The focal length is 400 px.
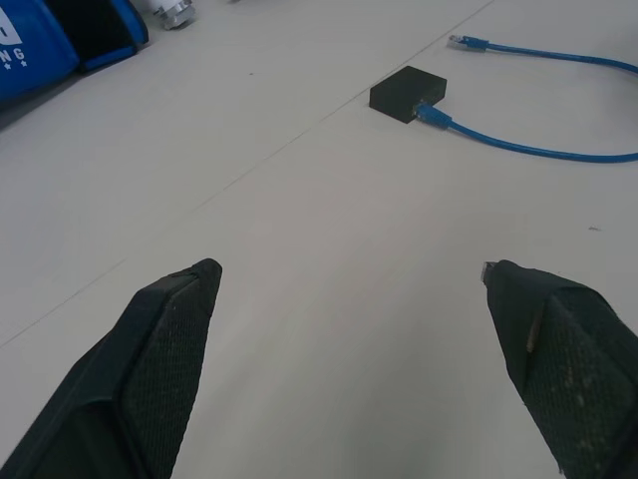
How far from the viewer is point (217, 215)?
278 mm

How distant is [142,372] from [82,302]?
8.50 inches

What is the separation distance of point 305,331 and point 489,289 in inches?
4.69

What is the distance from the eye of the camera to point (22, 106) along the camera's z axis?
16.16 inches

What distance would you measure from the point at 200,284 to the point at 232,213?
0.640 ft

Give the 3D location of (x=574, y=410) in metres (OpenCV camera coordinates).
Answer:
(0.043, 0.028, 0.065)

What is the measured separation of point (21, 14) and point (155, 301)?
0.451m

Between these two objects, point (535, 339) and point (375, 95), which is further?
point (375, 95)

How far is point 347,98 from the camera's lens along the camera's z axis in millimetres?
364

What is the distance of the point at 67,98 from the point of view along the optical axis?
416mm

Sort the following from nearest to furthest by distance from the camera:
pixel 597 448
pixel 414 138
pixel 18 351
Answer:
pixel 597 448 → pixel 18 351 → pixel 414 138

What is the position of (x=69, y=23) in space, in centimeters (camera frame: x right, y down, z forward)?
(-26.0, -22.7, 40.4)

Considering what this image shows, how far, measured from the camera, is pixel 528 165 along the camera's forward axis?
0.285 metres

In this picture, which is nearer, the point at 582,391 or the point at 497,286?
the point at 582,391

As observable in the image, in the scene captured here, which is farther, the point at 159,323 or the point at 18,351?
the point at 18,351

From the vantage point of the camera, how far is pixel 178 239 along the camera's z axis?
266mm

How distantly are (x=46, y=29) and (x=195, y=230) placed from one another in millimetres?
300

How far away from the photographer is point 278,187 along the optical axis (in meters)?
0.292

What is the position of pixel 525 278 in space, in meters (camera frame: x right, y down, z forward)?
(0.043, 0.008, 0.082)

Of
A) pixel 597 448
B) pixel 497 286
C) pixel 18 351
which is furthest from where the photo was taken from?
pixel 18 351

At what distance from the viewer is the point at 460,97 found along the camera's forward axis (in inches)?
13.88

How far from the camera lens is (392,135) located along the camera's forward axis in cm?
32.3

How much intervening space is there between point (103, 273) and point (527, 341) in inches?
9.94
